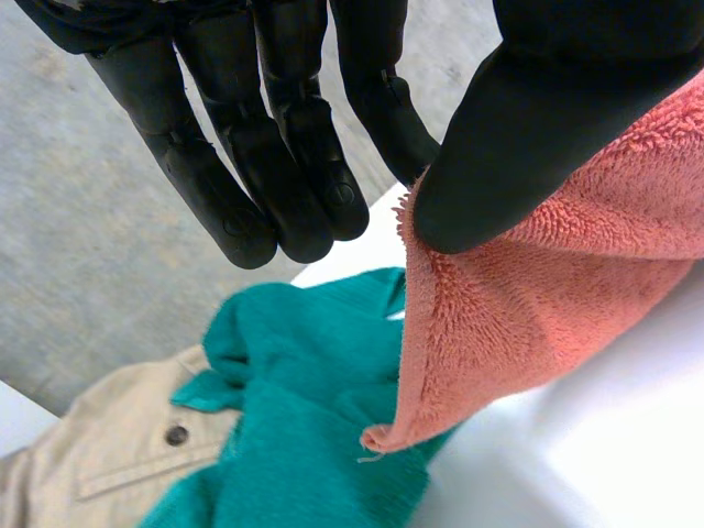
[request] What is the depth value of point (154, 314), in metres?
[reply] ~0.608 metres.
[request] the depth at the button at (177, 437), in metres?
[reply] ~0.330 metres.
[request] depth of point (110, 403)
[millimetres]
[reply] ~387 millimetres.
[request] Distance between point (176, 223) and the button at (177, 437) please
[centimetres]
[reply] ~34.3 centimetres.
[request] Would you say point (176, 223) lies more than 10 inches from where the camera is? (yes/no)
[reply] Yes.
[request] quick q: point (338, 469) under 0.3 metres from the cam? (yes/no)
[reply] Yes.
